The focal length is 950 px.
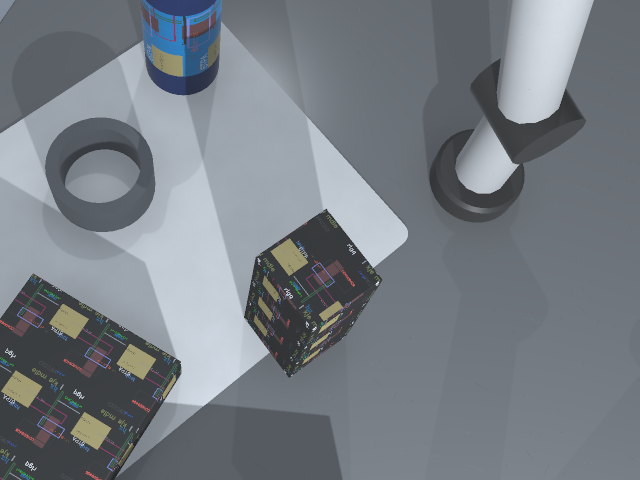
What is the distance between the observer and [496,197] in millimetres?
952

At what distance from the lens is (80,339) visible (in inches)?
32.75

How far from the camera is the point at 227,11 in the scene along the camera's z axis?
1023mm

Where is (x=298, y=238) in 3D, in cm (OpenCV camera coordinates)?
(-1.7, -0.1, 74.3)

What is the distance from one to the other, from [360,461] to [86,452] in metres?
0.251

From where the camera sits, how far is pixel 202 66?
939mm

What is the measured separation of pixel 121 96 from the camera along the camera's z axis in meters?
0.974

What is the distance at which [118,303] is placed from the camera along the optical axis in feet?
2.965

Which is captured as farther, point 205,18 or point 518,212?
point 518,212

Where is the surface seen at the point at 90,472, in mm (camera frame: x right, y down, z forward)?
(-192, 195, 797)

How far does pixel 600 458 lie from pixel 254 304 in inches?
14.55

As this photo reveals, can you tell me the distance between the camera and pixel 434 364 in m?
0.924

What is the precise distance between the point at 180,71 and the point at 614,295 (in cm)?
49.3

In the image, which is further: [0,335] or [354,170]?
[354,170]

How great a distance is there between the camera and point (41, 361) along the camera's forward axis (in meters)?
0.822

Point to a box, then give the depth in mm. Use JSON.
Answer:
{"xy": [308, 292], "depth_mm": 729}

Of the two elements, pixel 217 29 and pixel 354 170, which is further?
pixel 354 170

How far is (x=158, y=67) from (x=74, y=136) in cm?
11.0
